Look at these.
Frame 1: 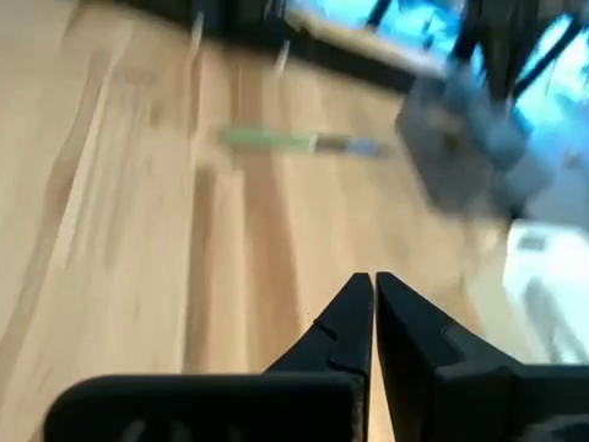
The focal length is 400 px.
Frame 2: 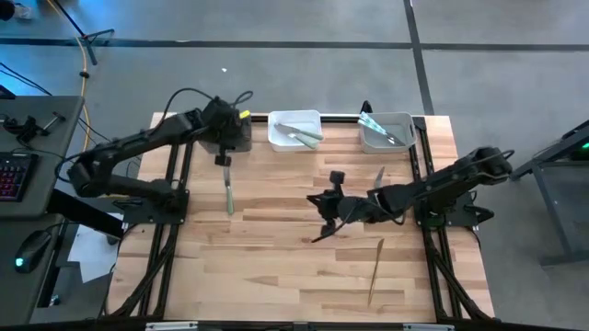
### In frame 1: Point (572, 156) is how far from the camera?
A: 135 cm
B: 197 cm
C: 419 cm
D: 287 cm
D

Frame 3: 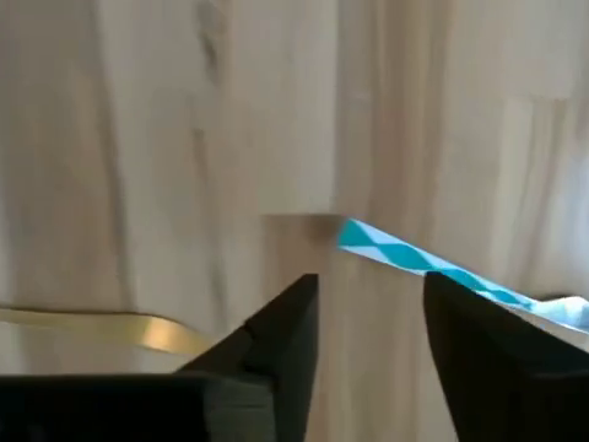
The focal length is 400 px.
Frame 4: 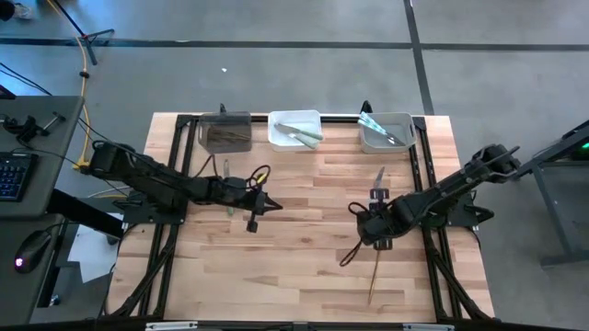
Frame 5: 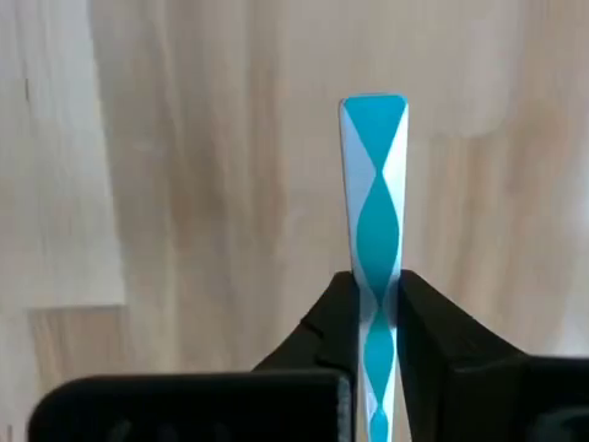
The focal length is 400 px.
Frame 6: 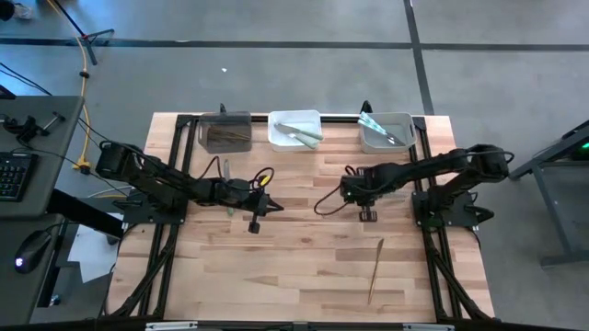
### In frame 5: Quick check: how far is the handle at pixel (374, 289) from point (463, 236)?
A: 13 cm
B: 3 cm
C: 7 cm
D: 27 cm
C

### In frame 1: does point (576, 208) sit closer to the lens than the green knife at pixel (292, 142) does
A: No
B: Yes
A

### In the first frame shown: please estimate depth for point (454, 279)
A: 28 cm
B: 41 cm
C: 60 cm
B

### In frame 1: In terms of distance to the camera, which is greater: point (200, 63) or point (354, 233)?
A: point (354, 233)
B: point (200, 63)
B

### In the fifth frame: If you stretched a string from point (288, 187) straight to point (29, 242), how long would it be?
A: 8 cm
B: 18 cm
A

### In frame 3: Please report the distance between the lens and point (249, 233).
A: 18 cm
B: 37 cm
A

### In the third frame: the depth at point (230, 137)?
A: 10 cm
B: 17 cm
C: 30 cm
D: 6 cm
B

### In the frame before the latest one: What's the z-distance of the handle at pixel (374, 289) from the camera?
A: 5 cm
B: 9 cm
B

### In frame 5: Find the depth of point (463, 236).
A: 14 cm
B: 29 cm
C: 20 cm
A

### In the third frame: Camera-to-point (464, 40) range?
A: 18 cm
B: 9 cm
A

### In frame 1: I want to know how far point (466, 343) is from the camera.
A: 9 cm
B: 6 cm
B

